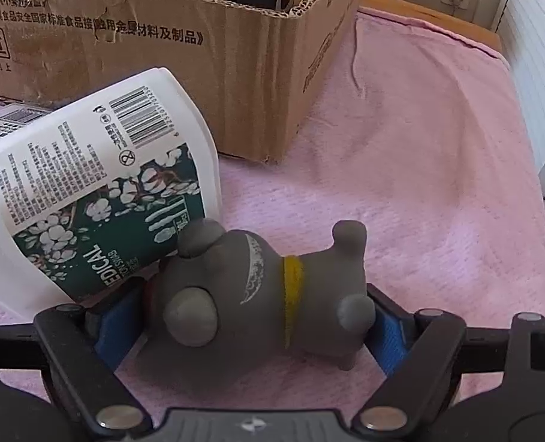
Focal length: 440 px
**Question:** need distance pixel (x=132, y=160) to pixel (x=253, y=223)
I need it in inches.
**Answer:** 3.3 in

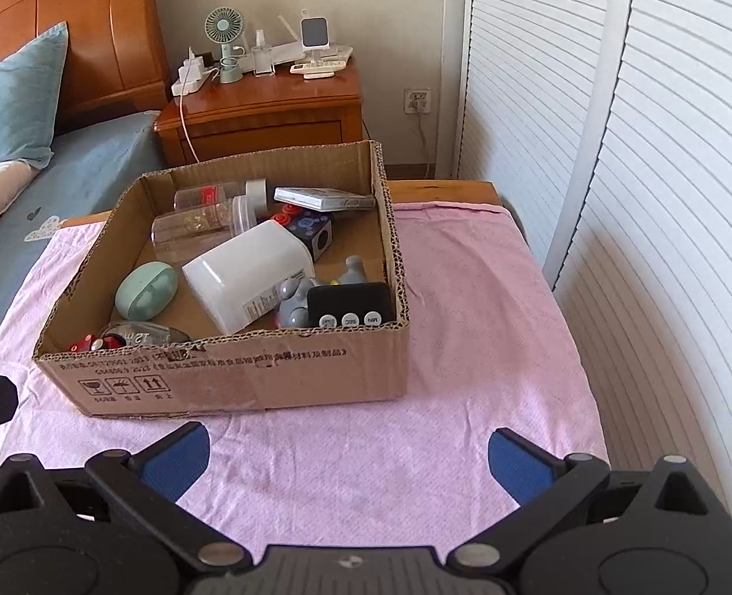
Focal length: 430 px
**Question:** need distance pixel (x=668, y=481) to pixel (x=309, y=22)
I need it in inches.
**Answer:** 43.1 in

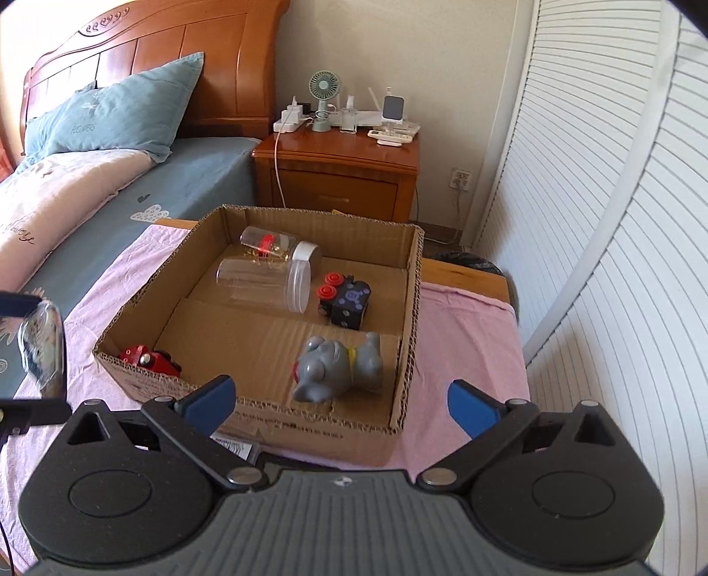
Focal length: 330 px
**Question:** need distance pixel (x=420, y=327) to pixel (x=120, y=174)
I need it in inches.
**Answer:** 33.9 in

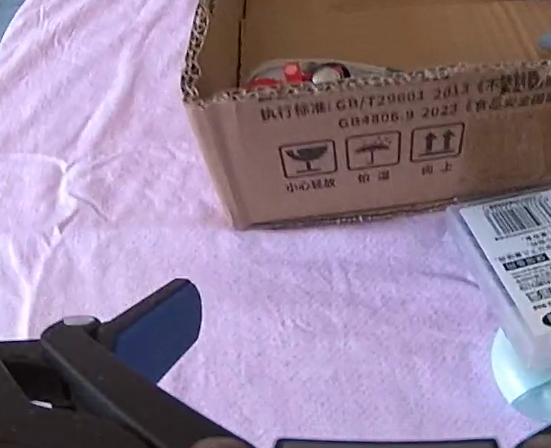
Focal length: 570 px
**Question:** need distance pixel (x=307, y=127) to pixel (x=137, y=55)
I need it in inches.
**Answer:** 6.9 in

